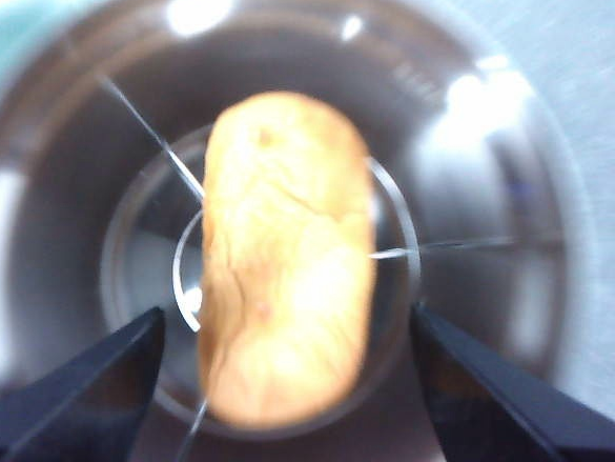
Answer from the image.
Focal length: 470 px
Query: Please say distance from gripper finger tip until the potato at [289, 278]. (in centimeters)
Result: ~1.2 cm.
